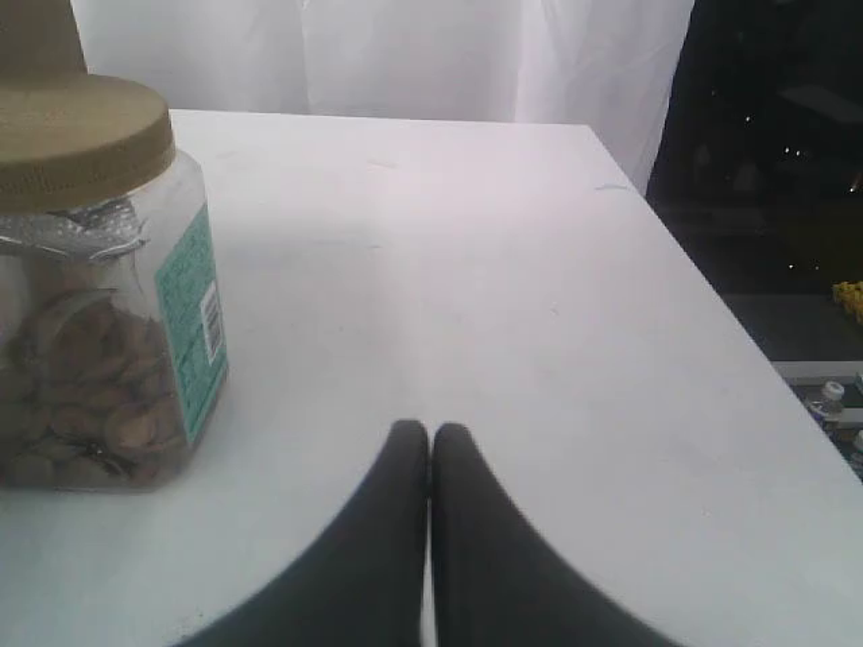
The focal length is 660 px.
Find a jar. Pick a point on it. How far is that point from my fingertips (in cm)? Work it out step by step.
Where the fingertips would meet: pixel (426, 471), depth ≈ 12.0 cm
Jar: pixel (95, 270), depth ≈ 24.3 cm
Forward = object depth − fingertip depth = 24.3 − 12.0 = 12.3 cm
Right of the fingertips ≈ -12.1 cm
Down from the fingertips ≈ -4.1 cm
Straight-line distance = √(forward² + right² + down²) = √(12.3² + (-12.1)² + (-4.1)²) = 17.7 cm
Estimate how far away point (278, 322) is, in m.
0.413
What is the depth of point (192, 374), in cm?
30.7
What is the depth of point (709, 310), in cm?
44.6
